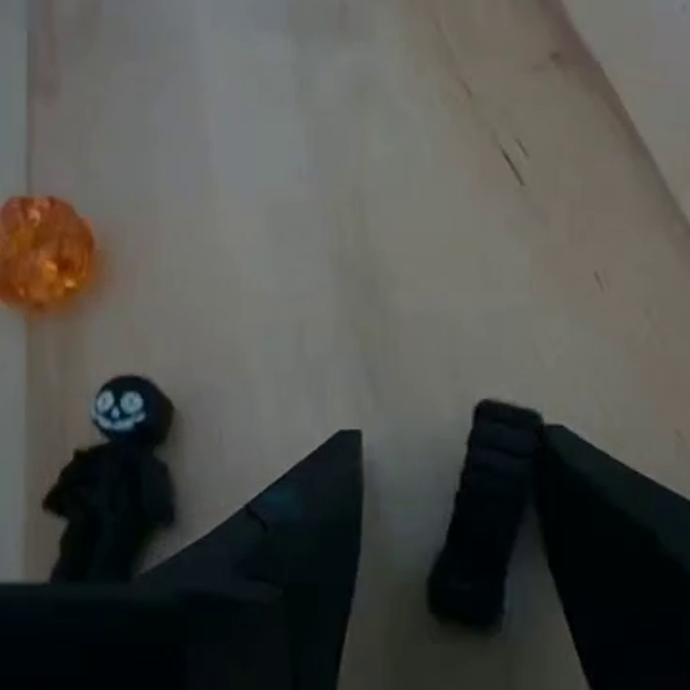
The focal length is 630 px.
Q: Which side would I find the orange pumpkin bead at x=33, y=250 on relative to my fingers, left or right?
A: left
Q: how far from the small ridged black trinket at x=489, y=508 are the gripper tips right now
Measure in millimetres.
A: 14 millimetres
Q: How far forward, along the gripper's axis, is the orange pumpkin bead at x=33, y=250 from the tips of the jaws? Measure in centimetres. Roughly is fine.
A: 2 centimetres
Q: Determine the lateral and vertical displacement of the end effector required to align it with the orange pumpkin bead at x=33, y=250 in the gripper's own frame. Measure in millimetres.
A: 78 millimetres left and 32 millimetres up
